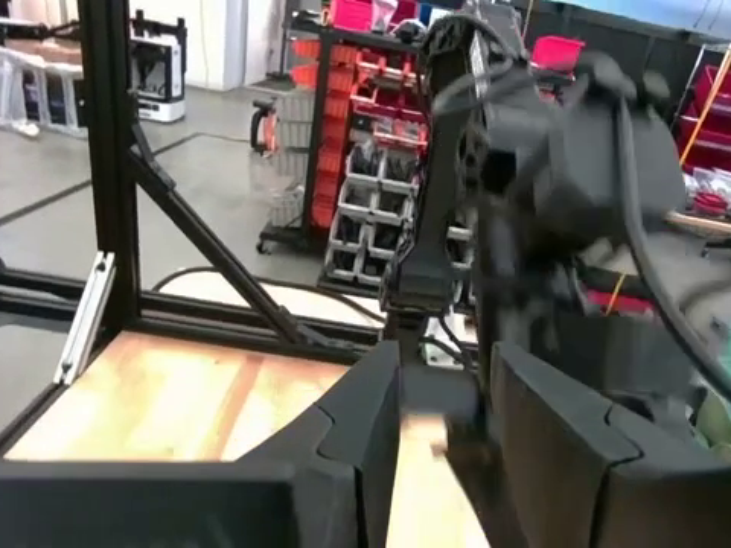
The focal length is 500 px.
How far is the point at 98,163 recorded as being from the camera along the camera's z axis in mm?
539

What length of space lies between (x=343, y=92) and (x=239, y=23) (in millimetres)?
3770

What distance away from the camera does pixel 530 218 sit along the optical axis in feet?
0.775

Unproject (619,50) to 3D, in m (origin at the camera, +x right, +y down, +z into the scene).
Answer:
(2.241, -1.970, 4.164)

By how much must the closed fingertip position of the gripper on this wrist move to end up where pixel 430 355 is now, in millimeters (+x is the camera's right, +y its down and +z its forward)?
(70, 89, 536)

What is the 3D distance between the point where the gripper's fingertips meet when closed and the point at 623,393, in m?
0.121

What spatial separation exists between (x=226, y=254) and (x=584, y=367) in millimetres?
463

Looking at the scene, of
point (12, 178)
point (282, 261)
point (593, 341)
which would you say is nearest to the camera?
point (593, 341)

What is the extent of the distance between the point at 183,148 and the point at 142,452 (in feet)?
14.000

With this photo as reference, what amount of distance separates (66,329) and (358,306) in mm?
387

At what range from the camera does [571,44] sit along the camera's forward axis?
6.240ft

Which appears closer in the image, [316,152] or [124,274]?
[124,274]

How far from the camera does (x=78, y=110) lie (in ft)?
13.728

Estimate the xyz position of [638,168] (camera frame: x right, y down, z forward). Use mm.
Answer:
(116, -45, 199)

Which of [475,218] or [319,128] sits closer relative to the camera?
[475,218]

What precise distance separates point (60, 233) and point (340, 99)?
5.439 ft

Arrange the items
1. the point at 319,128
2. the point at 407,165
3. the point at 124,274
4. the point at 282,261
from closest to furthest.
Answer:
1. the point at 124,274
2. the point at 407,165
3. the point at 319,128
4. the point at 282,261

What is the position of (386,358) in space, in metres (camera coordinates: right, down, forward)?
(0.004, 0.016, 0.092)

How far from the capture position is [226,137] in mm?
4858

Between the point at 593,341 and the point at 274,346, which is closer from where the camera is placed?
the point at 593,341

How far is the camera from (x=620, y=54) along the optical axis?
13.675 ft

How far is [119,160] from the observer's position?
538 millimetres

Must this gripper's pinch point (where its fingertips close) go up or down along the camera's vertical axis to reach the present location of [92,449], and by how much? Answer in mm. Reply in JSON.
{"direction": "down", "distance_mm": 145}

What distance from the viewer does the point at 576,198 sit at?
0.644 ft

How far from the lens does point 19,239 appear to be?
2.568 metres

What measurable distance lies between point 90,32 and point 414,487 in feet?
1.777

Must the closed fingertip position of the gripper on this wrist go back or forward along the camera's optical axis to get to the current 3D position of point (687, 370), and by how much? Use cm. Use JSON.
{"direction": "forward", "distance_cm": 8.3}
